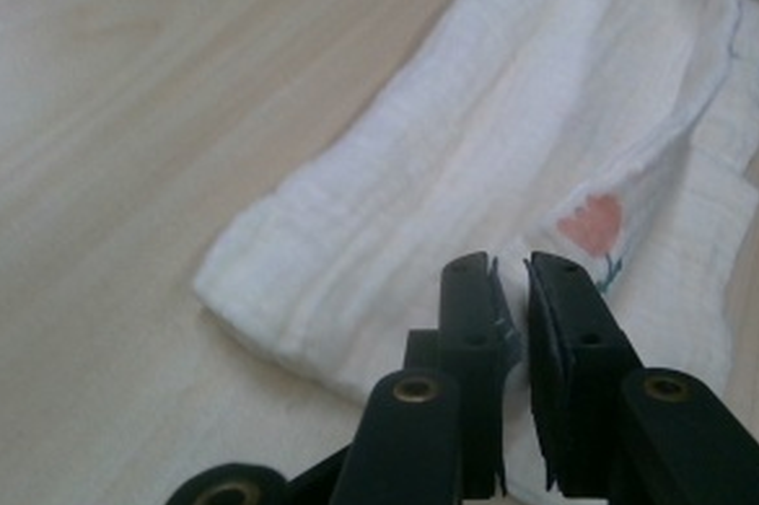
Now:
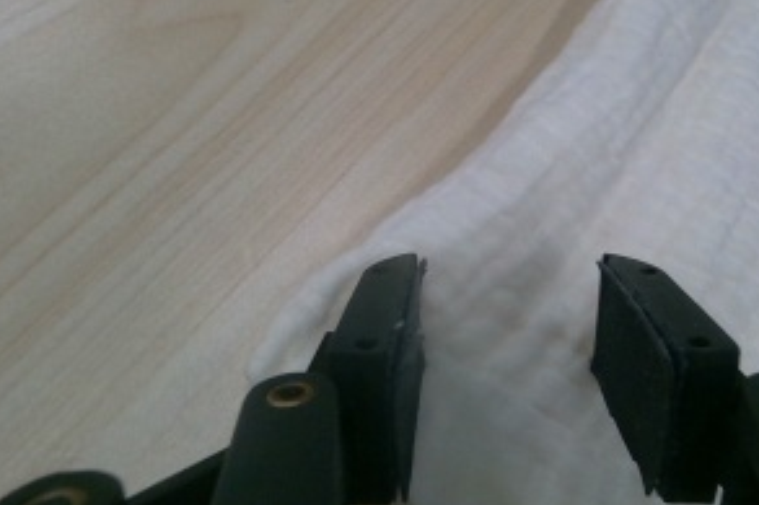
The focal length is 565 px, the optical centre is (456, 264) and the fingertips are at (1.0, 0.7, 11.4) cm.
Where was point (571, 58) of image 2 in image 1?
[419, 59]
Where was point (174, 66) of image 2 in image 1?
[108, 57]
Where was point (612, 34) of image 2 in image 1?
[447, 41]
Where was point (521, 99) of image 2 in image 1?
[383, 92]
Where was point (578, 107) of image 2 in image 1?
[423, 90]
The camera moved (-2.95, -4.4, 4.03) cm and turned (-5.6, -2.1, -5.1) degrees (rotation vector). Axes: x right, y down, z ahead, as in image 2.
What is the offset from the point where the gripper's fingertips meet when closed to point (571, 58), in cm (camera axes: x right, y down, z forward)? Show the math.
Same point in image 1: (419, 59)
Lens distortion: small
Without the rotation = (419, 59) rotated by (5.6, 2.1, 5.1) degrees = (460, -7)
Parallax in x = 460 - 571 = -111 px
Pixels from centre = 460 - 456 = 4 px
Depth = (focal length * move right - pixels from centre * move ahead) / parallax = (565 * (-2.95) - 4 * 4.03) / (-111) = (-1666.75 - 16.12) / (-111) = -1682.87 / (-111) = 15.2 cm
Right of the camera = (x - centre x) * depth / focal length = (571 - 456) * 15.2 / 565 = 3.1 cm
Down from the camera = (y - centre y) * depth / focal length = (58 - 264) * 15.2 / 565 = -5.5 cm
From the fingertips = (right, down, depth) - fingertips = (3.1, -5.5, 15.2) - (1.0, 0.7, 11.4) = (2.1, -6.2, 3.8) cm
Between the fingers? no
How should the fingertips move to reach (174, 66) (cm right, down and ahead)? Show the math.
Same point in image 1: (108, 57)
Lens distortion: small
Without the rotation = (108, 57) rotated by (5.6, 2.1, 5.1) degrees = (144, -33)
Parallax in y = -33 - 66 = -99 px
Pixels from centre = -33 - 264 = -297 px
Depth = (focal length * move down - pixels from centre * move ahead) / parallax = (565 * (-4.4) - (-297) * 4.03) / (-99) = (-2486 - (-1196.91)) / (-99) = -1289.09 / (-99) = 13.0 cm
Right of the camera = (x - centre x) * depth / focal length = (174 - 456) * 13.0 / 565 = -6.5 cm
Down from the camera = (y - centre y) * depth / focal length = (66 - 264) * 13.0 / 565 = -4.6 cm
From the fingertips = (right, down, depth) - fingertips = (-6.5, -4.6, 13.0) - (1.0, 0.7, 11.4) = (-7.5, -5.3, 1.6) cm
Between the fingers? no
